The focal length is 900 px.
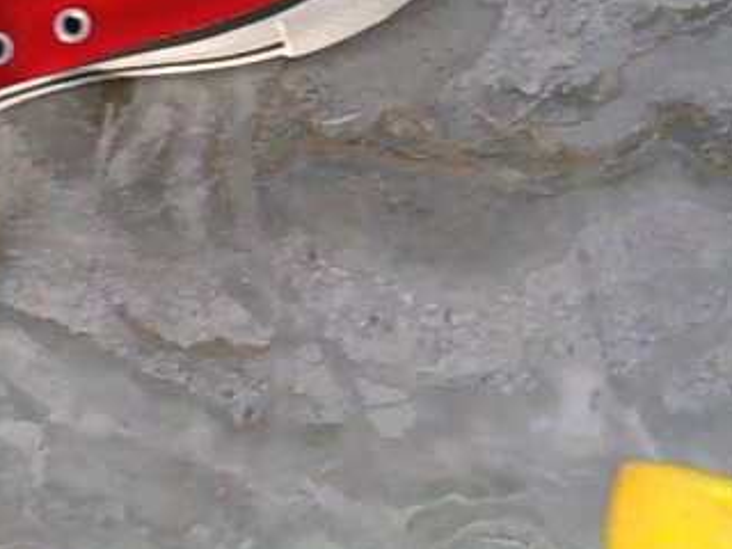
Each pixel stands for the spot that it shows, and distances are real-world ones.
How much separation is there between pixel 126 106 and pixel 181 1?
0.139ft

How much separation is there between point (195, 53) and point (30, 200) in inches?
2.39

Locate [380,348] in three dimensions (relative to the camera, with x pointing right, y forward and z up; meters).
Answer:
(0.003, 0.231, -0.018)

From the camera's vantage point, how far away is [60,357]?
22.5 centimetres

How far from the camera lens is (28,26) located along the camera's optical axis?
199 mm

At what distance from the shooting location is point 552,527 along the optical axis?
0.226 meters

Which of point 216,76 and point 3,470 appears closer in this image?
point 3,470

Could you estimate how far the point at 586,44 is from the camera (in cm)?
24.8

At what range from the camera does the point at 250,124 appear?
238 millimetres

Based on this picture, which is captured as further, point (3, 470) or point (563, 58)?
point (563, 58)

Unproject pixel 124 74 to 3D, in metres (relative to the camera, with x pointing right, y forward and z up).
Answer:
(-0.065, 0.231, 0.054)

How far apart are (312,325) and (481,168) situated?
0.061 m

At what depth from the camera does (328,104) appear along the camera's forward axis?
0.241m

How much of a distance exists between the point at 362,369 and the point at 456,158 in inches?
2.39

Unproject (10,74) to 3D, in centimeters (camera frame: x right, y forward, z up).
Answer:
(-8.6, 20.3, 4.8)

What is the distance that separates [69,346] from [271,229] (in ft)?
0.198

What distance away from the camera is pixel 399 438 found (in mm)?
227

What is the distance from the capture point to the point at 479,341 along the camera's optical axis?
0.763 feet

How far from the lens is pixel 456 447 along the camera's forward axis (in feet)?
0.747

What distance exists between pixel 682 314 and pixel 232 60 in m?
0.131
